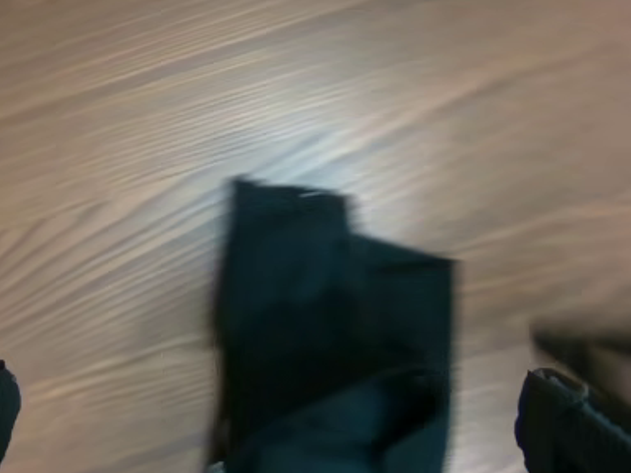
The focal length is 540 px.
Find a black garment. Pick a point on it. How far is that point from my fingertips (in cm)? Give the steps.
Where the fingertips would meet: at (262, 389), depth ≈ 9.5 cm
Black garment: at (334, 307), depth ≈ 40.6 cm
Ahead = object depth - fingertip depth = 40.6 - 9.5 = 31.1 cm
Right of the fingertips ≈ 5.2 cm
Down from the fingertips ≈ 4.8 cm
Total distance = √(ahead² + right² + down²) = √(31.1² + 5.2² + 4.8²) = 31.9 cm
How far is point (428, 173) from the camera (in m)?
0.436
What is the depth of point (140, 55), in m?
0.442
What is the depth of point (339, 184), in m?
0.432
